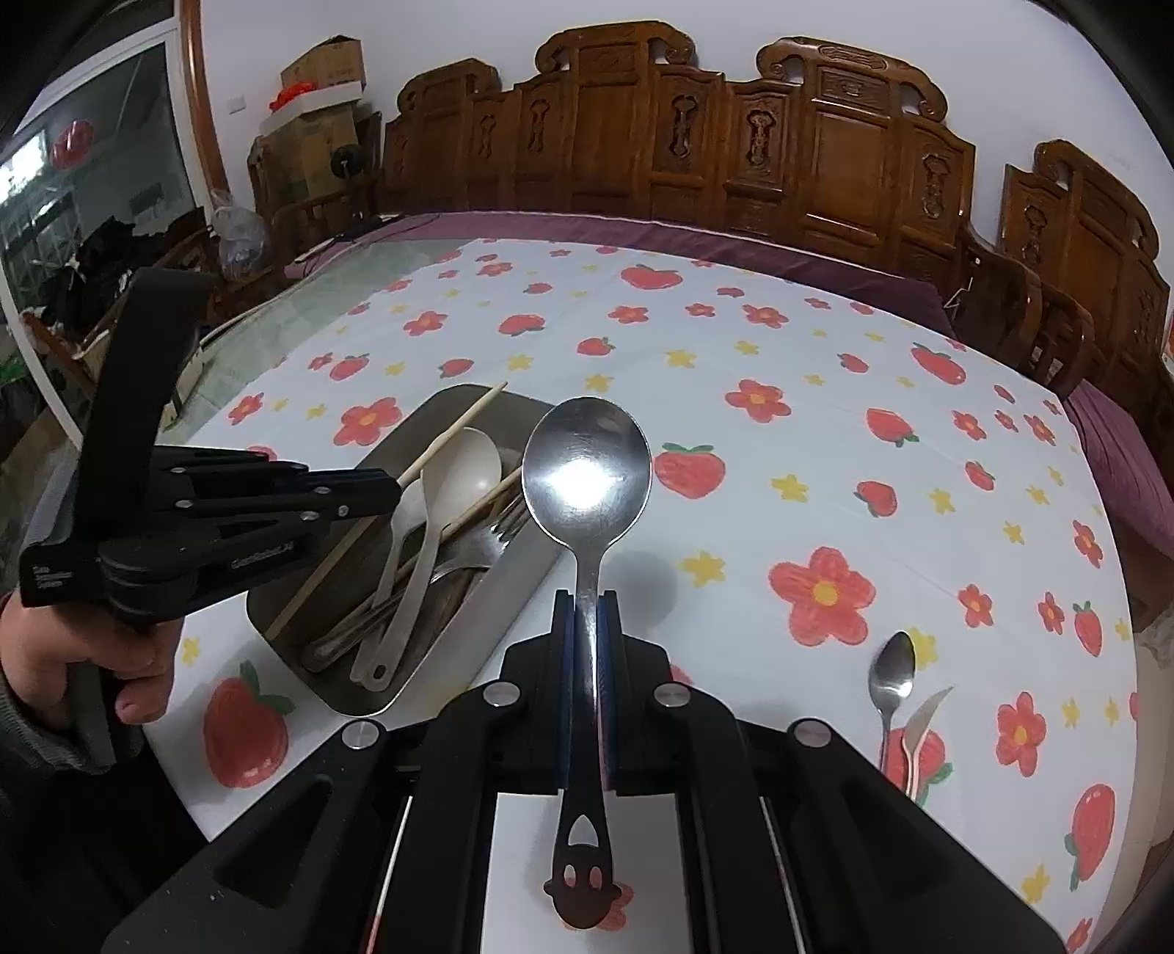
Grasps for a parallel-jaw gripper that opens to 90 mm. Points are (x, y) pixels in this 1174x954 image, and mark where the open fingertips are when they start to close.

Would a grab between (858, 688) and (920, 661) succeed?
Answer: Yes

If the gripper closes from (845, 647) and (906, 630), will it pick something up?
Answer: No

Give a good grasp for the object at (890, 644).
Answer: [[858, 689], [919, 656]]

